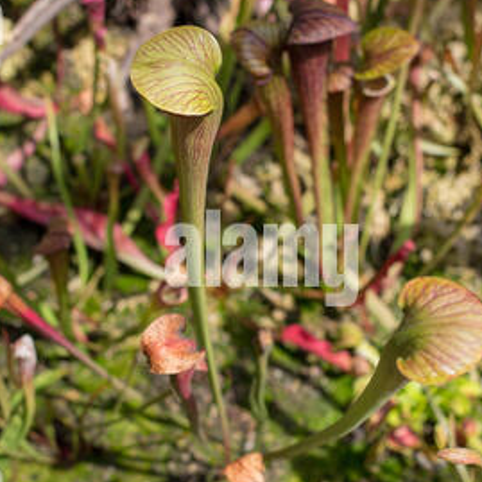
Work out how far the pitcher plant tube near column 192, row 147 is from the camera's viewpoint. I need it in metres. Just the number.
0.516
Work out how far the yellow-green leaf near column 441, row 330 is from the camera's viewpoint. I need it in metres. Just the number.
0.519
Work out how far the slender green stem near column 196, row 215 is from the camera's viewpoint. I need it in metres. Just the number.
0.555
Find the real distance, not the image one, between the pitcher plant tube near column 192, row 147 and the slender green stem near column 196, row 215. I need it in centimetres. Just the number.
4.9
